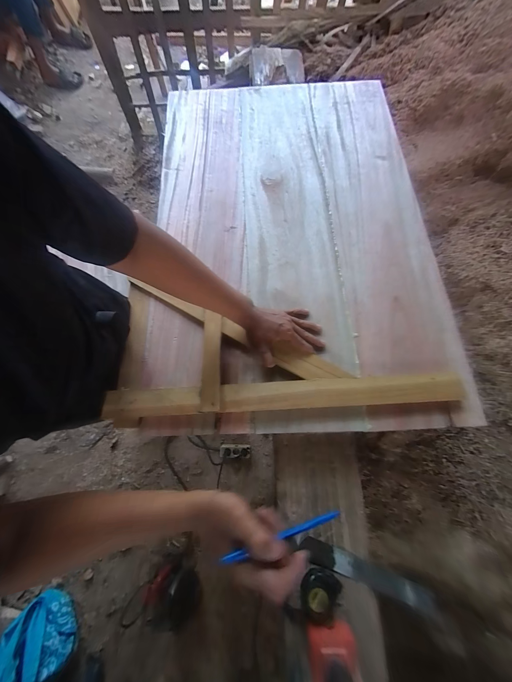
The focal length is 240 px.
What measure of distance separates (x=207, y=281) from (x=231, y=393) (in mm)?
227

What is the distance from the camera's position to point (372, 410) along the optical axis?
0.482m

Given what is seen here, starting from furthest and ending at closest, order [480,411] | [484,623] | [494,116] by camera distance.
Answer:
[494,116], [484,623], [480,411]

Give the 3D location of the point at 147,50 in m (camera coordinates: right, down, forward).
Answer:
(-0.645, -1.725, 1.412)

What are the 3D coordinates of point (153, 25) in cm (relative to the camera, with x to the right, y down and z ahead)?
(-55.9, -172.4, 130.0)

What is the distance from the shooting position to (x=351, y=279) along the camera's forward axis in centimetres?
58.5

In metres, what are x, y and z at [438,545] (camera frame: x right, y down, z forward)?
(0.440, 0.494, 0.574)

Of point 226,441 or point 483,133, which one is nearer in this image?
point 483,133

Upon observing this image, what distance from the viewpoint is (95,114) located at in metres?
1.842

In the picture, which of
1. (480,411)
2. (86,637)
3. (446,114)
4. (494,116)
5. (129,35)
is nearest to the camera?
(480,411)

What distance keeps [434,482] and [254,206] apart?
0.852m

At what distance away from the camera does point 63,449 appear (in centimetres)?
124.1

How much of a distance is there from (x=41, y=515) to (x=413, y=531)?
769 millimetres

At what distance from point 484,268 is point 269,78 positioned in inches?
36.68

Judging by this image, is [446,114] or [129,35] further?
[129,35]

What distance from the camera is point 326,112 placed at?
2.456 feet

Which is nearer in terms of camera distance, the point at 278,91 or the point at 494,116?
the point at 494,116

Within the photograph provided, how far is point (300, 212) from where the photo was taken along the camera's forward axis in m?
0.647

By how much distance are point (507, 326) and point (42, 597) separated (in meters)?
1.992

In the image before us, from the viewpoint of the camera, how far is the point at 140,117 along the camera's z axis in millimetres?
1707

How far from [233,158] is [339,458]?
85.4cm

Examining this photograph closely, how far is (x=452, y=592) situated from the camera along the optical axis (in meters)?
0.581

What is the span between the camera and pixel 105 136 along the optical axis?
1.818 meters
